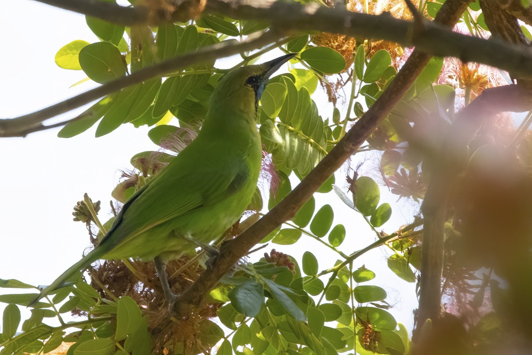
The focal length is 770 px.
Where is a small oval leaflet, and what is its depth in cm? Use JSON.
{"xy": [101, 61], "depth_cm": 35.8}
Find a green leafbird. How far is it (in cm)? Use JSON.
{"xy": [193, 184], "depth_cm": 40.8}
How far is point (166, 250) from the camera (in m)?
0.396
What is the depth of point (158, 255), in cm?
39.6
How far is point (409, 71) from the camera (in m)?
0.304
